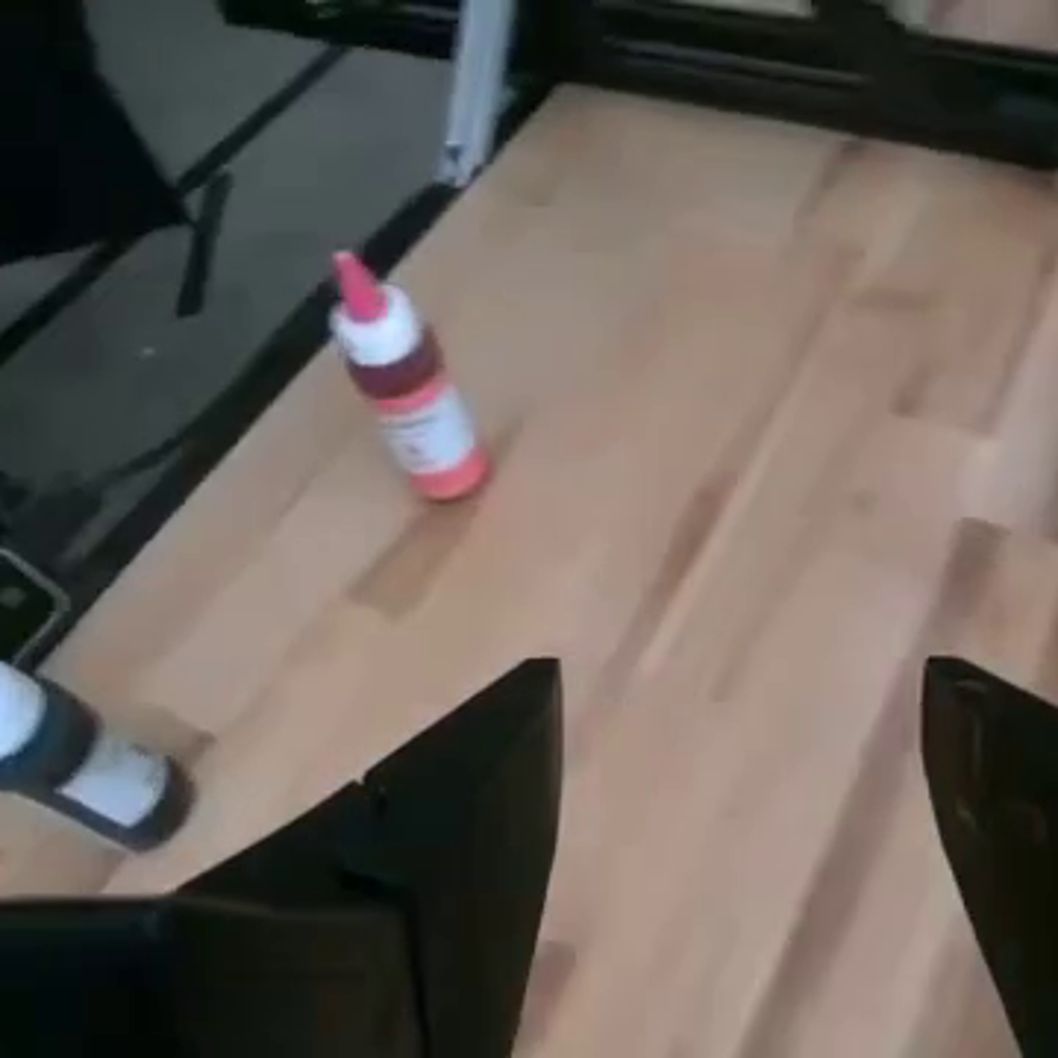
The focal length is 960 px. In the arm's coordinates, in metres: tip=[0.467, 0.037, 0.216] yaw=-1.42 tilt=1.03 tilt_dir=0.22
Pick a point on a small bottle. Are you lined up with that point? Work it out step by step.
Small bottle: pixel (389, 342)
Going straight down, the gripper lands at: (782, 1048)
Error right in the image ≈ -0.122 m
Error up in the image ≈ 0.208 m
Image right, in the arm's axes = (cos(yaw), sin(yaw)) = (cos(-1.42), sin(-1.42)) = (0.150, -0.989)
Image up, in the arm's axes = (-sin(yaw), cos(yaw)) = (0.989, 0.150)
Move = error right × image right + error up × image up = -0.122 × (0.150, -0.989) + 0.208 × (0.989, 0.150) = (0.187, 0.152) m
New position = tip + move = (0.467, 0.037) + (0.187, 0.152) = (0.654, 0.189) m
Distance to move = √(0.187² + 0.152²) = 0.241 m
Lined up (within 0.02 m)? 0.241 ≥ 0.02, so no
